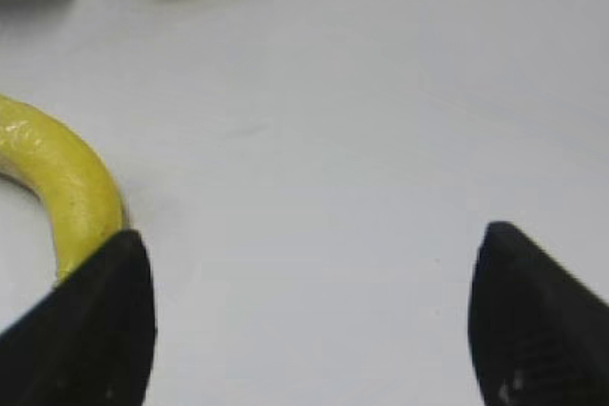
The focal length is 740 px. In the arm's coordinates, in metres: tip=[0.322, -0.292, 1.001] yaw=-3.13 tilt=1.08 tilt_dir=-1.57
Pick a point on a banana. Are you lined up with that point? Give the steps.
Banana: at (5, 155)
Going straight down, the gripper lands: below the image
Gap right in the image ≈ -0.146 m
Gap up in the image ≈ 0.167 m
Image right, in the arm's axes = (cos(yaw), sin(yaw)) = (cos(-3.13), sin(-3.13)) = (-1.000, -0.012)
Image up, in the arm's axes = (-sin(yaw), cos(yaw)) = (0.012, -1.000)
Move = gap right × image right + gap up × image up = -0.146 × (-1.000, -0.012) + 0.167 × (0.012, -1.000) = (0.148, -0.165) m
Target = tip + move = (0.322, -0.292) + (0.148, -0.165) = (0.470, -0.457) m
Length of the move = √(0.148² + (-0.165)²) = 0.222 m
Lined up (within 0.02 m)? 0.222 ≥ 0.02, so no
